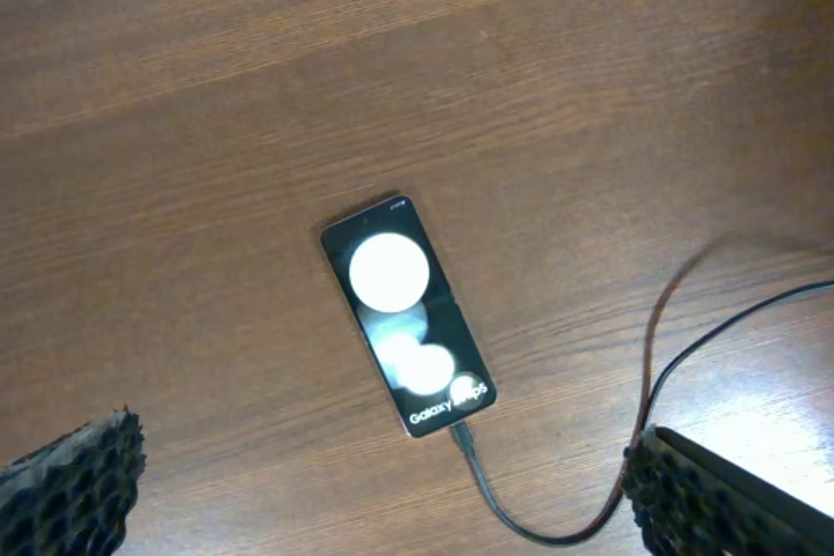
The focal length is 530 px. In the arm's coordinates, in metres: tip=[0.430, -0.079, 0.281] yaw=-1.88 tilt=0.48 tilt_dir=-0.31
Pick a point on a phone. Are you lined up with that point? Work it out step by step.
Phone: at (379, 249)
Spot straight below the gripper: (393, 322)
Error right in the picture ≈ -0.010 m
Error up in the picture ≈ 0.051 m
Picture right, in the arm's axes = (cos(yaw), sin(yaw)) = (cos(-1.88), sin(-1.88)) = (-0.304, -0.953)
Picture up, in the arm's axes = (-sin(yaw), cos(yaw)) = (0.953, -0.304)
Move = error right · picture right + error up · picture up = -0.010 · (-0.304, -0.953) + 0.051 · (0.953, -0.304) = (0.052, -0.006) m
New position = tip + move = (0.430, -0.079) + (0.052, -0.006) = (0.482, -0.085) m
Distance to move = √(0.052² + (-0.006)²) = 0.052 m
Lined up (within 0.02 m)? 0.052 ≥ 0.02, so no
